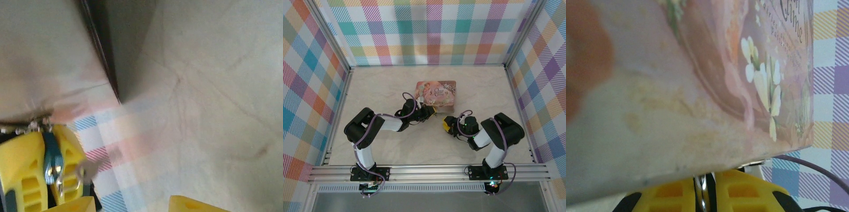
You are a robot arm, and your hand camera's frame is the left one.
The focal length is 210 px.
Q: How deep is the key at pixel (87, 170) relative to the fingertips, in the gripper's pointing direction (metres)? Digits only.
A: 0.054
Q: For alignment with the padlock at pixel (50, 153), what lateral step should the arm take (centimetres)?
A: 4.7 left
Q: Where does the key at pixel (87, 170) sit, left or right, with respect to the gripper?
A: left
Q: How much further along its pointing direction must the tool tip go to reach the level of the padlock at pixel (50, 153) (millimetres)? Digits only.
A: 36
